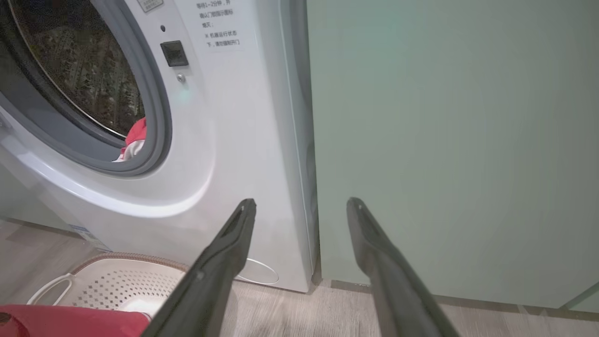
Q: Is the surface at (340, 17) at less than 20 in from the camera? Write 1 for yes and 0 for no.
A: 1
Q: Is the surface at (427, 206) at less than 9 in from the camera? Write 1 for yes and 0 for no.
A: 0
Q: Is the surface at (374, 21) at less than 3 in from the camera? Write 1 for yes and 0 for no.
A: 0
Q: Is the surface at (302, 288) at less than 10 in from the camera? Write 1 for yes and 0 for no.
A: 0
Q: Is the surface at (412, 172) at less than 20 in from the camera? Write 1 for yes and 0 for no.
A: 1
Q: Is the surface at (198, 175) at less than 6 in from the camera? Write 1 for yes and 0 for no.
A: 0
